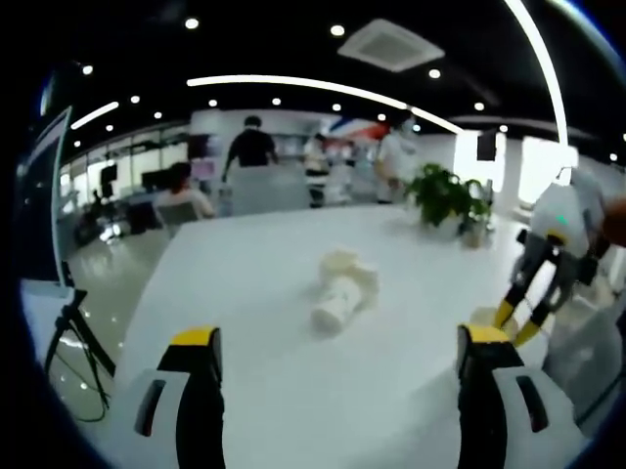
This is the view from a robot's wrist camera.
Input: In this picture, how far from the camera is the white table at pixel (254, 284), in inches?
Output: 17.5 inches
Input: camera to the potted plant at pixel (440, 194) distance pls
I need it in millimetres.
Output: 686 millimetres
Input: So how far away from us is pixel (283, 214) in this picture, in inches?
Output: 41.3 inches
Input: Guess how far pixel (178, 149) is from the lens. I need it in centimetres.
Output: 349.8 centimetres
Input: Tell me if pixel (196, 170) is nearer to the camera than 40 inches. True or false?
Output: false
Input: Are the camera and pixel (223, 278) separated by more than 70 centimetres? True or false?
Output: false
